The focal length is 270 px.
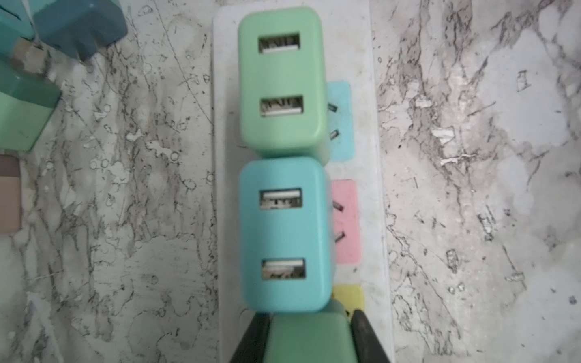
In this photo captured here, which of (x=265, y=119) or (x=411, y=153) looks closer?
(x=265, y=119)

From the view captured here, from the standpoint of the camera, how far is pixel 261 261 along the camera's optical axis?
0.078 metres

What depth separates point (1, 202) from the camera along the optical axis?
0.582 feet

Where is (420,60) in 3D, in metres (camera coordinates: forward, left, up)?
(0.143, -0.072, 0.062)

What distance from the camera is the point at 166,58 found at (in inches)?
6.85

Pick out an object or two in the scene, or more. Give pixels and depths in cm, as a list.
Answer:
- yellow socket (348, 293): 11.7 cm
- white power strip (365, 48): 11.9 cm
- teal plug (283, 233): 7.7 cm

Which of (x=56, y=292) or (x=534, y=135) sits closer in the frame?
(x=534, y=135)

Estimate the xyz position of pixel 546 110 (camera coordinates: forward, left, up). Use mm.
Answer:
(130, -132, 34)

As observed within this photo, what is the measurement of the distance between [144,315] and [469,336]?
0.589 ft

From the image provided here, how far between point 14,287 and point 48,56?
0.468ft

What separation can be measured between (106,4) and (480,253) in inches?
9.66

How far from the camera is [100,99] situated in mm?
182

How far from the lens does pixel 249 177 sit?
0.079 m

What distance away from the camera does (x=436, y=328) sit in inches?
5.39

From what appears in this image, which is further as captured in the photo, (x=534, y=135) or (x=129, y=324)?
(x=129, y=324)

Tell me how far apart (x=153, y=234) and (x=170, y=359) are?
0.221 ft

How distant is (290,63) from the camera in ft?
0.256

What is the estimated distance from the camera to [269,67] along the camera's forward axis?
79mm
